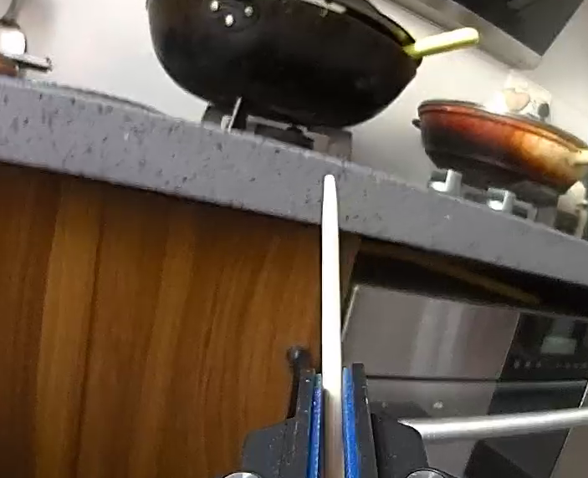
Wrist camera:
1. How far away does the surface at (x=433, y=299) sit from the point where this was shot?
Maybe 0.427 meters.
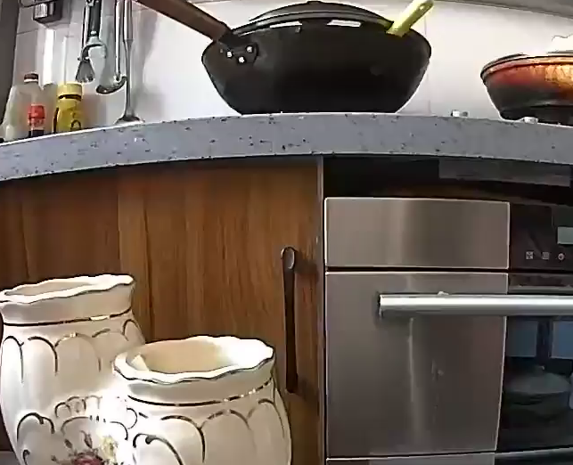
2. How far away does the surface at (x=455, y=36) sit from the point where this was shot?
Maybe 1.125 meters.
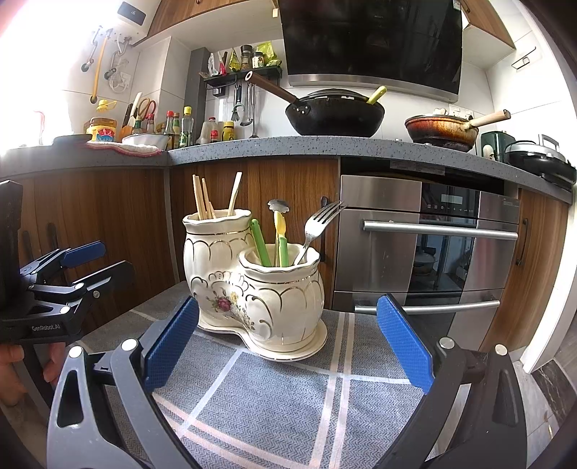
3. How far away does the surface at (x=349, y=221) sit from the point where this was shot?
Maybe 0.500 meters.
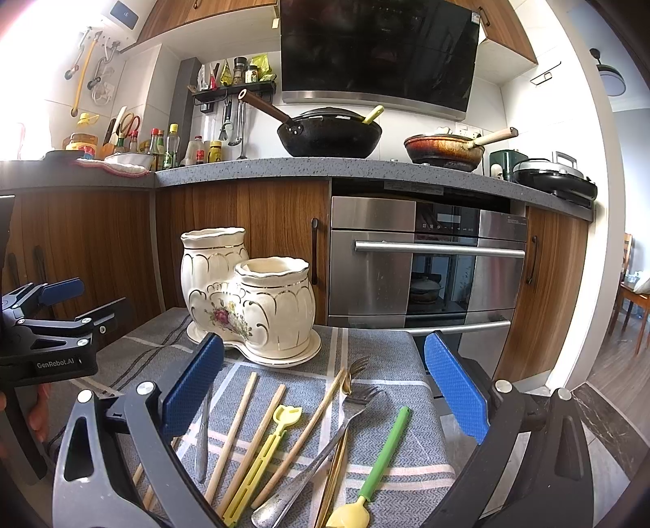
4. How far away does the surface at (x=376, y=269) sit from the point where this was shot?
Maybe 0.587 meters.
